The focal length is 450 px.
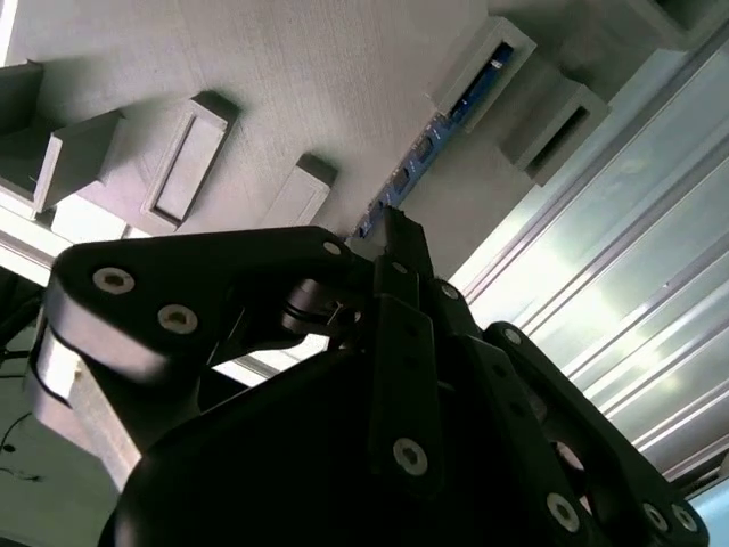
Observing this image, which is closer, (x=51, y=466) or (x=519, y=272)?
(x=519, y=272)

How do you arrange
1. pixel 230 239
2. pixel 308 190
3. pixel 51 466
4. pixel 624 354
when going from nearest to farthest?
pixel 230 239
pixel 308 190
pixel 624 354
pixel 51 466

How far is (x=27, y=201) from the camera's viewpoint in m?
0.17

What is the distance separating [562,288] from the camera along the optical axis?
22.7cm

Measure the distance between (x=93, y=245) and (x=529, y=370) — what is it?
102 mm

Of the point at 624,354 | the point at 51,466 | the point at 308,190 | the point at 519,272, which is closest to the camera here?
the point at 308,190

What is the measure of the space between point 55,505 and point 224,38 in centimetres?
203.9

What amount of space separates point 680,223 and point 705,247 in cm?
2.0

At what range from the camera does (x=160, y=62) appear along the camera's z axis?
0.572ft

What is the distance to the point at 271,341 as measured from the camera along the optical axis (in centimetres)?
11.1

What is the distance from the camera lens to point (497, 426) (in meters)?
0.08

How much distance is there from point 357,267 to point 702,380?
24.1cm

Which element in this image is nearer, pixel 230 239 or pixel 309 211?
pixel 230 239

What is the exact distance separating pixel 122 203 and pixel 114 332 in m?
0.16

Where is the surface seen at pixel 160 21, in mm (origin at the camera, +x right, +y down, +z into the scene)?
(-76, -93, 167)

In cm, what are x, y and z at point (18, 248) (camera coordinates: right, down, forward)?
(-17.9, -1.1, 23.2)

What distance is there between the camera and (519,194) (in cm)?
19.7

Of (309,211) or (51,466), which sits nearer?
(309,211)

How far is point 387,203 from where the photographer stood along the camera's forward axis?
18.3 centimetres

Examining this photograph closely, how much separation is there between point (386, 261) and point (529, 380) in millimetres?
48

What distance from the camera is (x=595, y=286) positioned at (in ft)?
0.74

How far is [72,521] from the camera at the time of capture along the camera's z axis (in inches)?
65.88

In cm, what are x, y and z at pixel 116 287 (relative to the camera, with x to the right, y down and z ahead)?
(-4.2, 0.3, 7.6)
